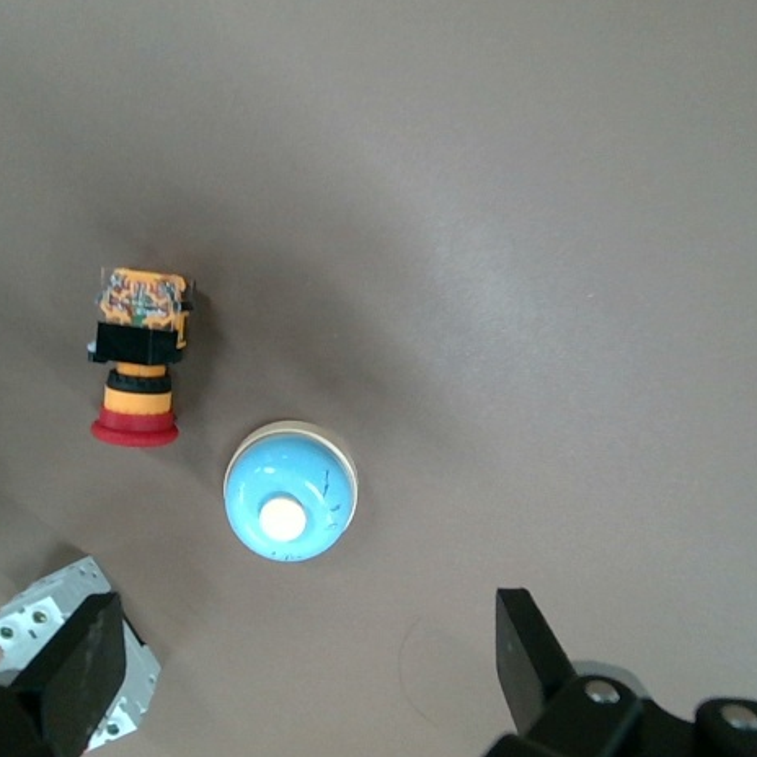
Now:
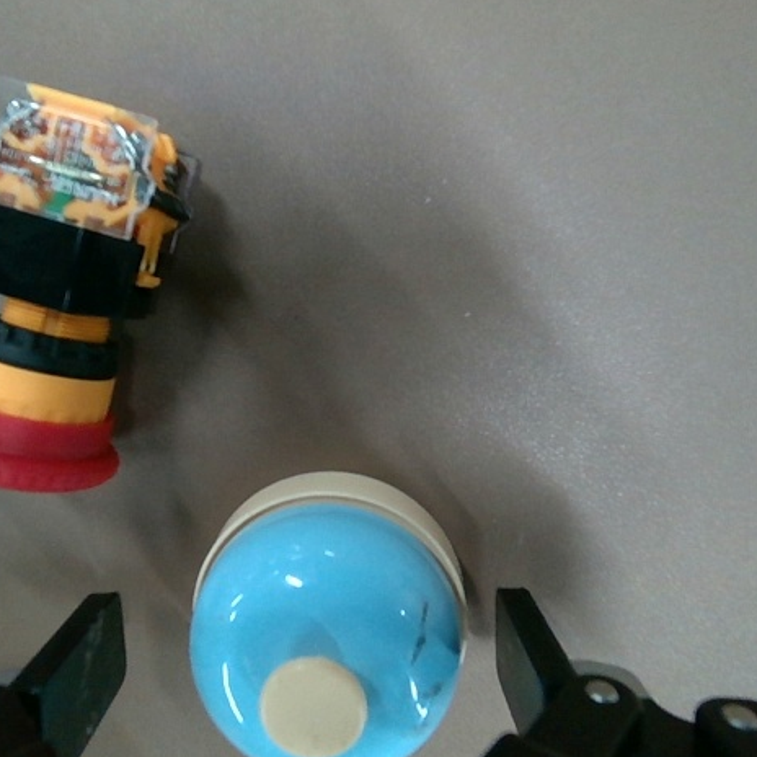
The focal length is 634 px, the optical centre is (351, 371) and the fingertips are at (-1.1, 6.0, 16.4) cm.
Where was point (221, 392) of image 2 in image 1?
[221, 390]
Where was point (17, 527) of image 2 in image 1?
[134, 466]
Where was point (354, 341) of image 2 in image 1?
[283, 357]
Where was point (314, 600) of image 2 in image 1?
[278, 477]
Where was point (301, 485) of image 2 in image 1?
[267, 429]
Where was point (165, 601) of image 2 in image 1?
[208, 498]
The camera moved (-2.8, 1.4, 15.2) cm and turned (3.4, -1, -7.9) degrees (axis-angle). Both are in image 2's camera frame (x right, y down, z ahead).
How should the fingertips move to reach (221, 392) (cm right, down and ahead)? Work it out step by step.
Match in image 1: (221, 390)
Lens distortion: small, but the parallax is too slight for a reliable depth
Depth by eye ≈ 15.0 cm
Right of the camera = (x - centre x) * depth / focal length = (221 - 351) * 15.0 / 634 = -3.1 cm
Down from the camera = (y - centre y) * depth / focal length = (392 - 371) * 15.0 / 634 = 0.5 cm
Offset = (right, down, depth) - fingertips = (-3.1, 0.5, 15.0) - (-1.1, 6.0, 16.4) = (-2.0, -5.5, -1.4) cm
Between the fingers? no
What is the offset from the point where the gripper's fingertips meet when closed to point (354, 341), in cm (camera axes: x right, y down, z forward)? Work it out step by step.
Match in image 1: (283, 357)
Lens distortion: small
Without the rotation = (283, 357) rotated by (-3.4, 1, 7.9) degrees = (294, 386)
Parallax in x = 294 - 354 = -60 px
Pixels from centre = 294 - 351 = -57 px
Depth = (focal length * move right - pixels from centre * move ahead) / parallax = (634 * (-2.8) - (-57) * 15.2) / (-60) = (-1775.2 - (-866.4)) / (-60) = -908.8 / (-60) = 15.1 cm
Right of the camera = (x - centre x) * depth / focal length = (354 - 351) * 15.1 / 634 = 0.1 cm
Down from the camera = (y - centre y) * depth / focal length = (341 - 371) * 15.1 / 634 = -0.7 cm
Offset = (right, down, depth) - fingertips = (0.1, -0.7, 15.1) - (-1.1, 6.0, 16.4) = (1.2, -6.7, -1.3) cm
Between the fingers? no
